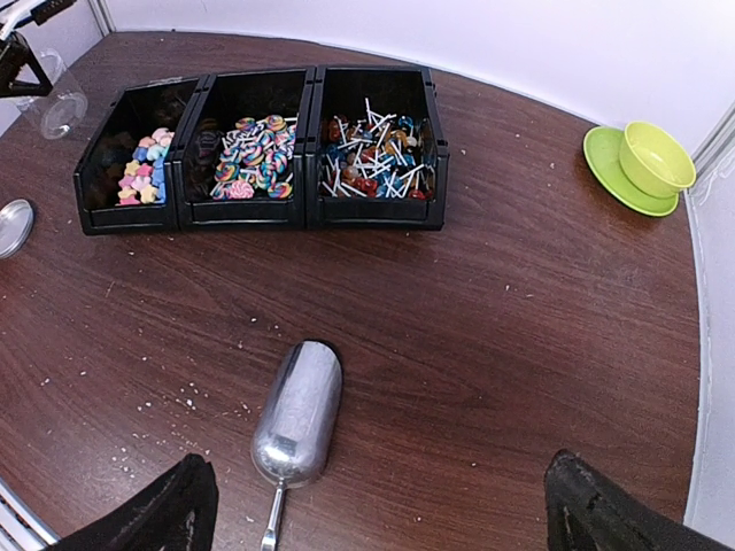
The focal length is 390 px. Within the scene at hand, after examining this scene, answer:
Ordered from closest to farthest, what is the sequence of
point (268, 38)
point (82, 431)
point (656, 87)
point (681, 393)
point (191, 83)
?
point (82, 431) < point (681, 393) < point (191, 83) < point (656, 87) < point (268, 38)

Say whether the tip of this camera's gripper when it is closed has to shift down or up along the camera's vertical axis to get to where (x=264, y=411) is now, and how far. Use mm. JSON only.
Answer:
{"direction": "down", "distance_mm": 48}

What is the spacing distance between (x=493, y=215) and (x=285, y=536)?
351mm

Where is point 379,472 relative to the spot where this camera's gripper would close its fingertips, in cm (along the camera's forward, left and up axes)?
(17.8, -0.3, -9.7)

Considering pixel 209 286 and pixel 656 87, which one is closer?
pixel 209 286

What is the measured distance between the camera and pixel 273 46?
530mm

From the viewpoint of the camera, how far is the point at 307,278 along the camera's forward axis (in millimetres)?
344

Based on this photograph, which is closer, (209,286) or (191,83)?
(209,286)

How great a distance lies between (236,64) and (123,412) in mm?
490

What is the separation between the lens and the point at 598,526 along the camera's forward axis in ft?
0.208

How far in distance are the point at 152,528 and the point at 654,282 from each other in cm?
46.7

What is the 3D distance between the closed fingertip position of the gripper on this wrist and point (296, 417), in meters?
0.183

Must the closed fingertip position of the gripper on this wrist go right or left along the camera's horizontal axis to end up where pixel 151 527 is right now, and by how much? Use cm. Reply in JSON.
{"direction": "left", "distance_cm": 4.9}

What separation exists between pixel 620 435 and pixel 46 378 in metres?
0.548

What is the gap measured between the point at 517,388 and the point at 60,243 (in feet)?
1.657

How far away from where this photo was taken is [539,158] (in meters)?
0.430

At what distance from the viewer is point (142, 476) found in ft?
0.828

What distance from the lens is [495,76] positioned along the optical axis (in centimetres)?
50.2

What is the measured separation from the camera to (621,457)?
27.2 cm

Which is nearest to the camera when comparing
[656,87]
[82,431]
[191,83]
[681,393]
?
[82,431]

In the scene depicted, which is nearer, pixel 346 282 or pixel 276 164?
pixel 346 282

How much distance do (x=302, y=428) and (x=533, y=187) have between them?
343 mm

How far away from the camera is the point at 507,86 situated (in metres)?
0.502

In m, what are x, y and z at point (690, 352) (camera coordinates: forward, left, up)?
(0.318, -0.343, -0.087)

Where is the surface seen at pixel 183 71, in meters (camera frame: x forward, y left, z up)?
(0.500, 0.295, 0.312)

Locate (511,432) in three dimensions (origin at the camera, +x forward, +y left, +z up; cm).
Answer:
(28.6, -11.3, -13.0)

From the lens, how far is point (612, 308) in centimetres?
34.1
